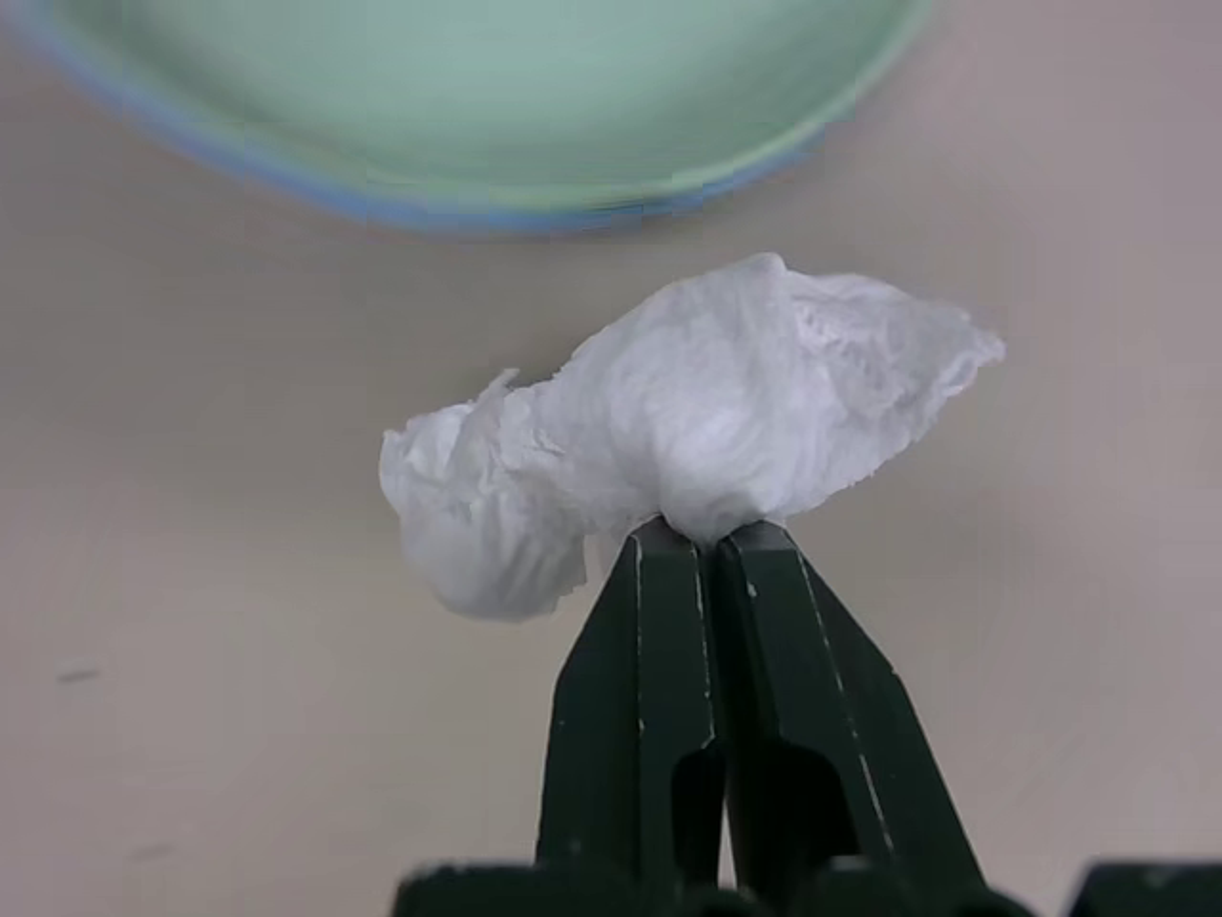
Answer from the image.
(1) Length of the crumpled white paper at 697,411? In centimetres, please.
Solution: 8.1 centimetres
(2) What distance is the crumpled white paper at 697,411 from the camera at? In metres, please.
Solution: 0.088 metres
